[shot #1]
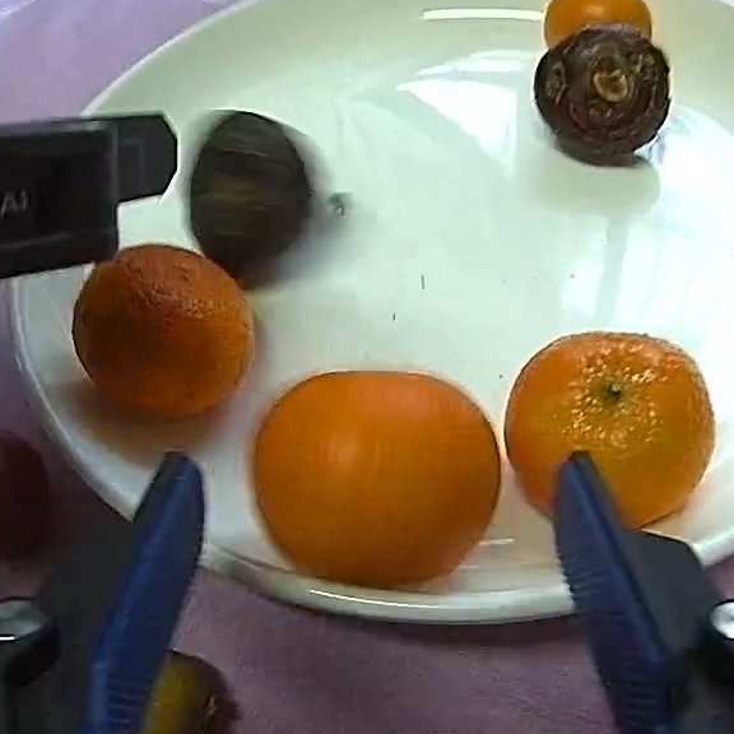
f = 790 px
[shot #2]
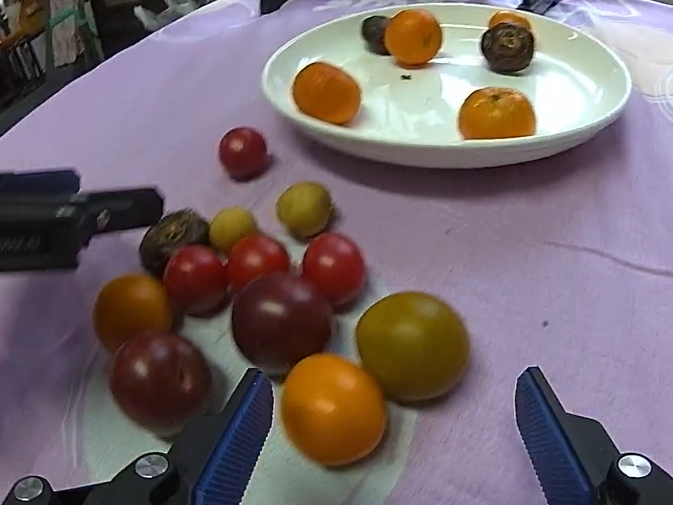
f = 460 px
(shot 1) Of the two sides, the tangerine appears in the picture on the left.
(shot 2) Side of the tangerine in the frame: right.
